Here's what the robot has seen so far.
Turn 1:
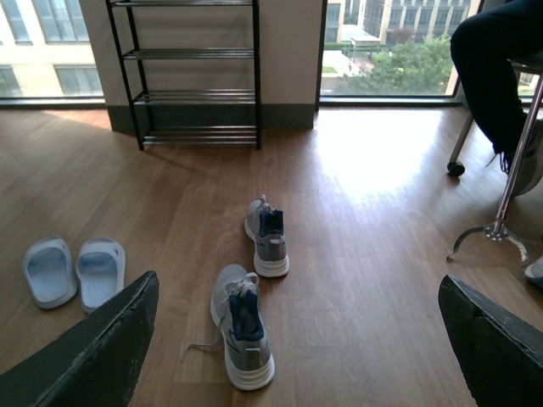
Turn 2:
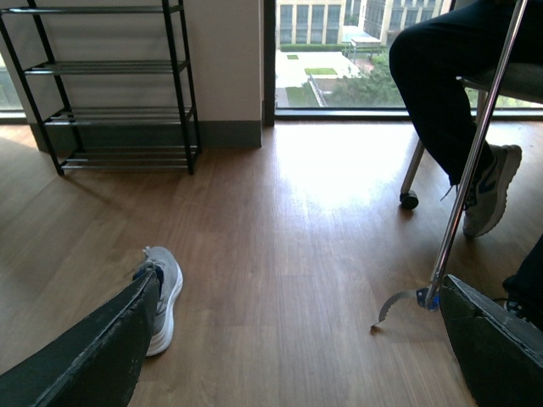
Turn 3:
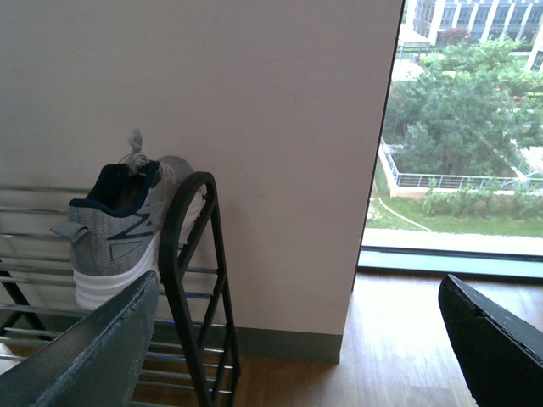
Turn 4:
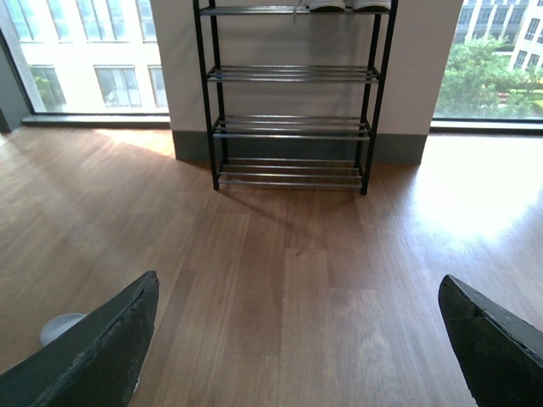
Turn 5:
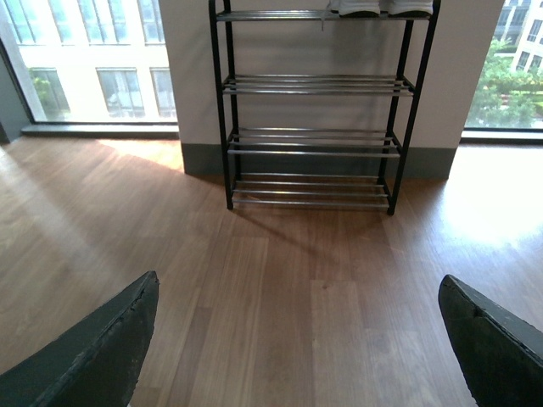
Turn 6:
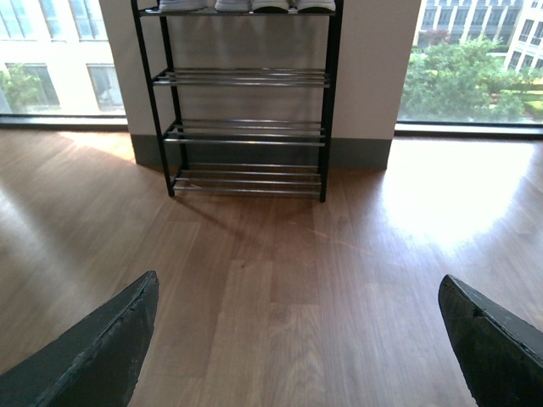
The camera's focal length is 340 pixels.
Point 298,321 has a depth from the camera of 0.682 meters.
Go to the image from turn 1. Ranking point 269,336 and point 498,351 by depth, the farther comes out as point 269,336.
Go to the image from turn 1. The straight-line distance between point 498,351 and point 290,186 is 1.111 meters.
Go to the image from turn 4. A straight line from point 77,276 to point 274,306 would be 0.480 meters long.
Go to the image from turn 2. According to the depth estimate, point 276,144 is 1.460 meters from the camera.
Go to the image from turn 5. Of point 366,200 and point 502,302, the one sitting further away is point 366,200.
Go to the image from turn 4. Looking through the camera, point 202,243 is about 0.907 meters away.
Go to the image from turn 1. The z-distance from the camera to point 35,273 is 0.795 meters.
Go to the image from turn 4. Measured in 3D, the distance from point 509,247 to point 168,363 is 0.876 meters.
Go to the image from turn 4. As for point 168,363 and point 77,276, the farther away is point 77,276.
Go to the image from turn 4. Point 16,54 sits 1.522 meters from the camera.
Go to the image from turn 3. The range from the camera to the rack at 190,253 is 0.394 meters.
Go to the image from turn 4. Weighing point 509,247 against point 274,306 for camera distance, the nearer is point 274,306.
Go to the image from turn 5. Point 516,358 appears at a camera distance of 0.071 meters.
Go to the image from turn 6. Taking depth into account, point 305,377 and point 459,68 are 1.360 meters apart.
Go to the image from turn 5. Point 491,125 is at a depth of 1.482 meters.
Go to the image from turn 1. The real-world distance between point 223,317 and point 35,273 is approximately 0.528 meters.
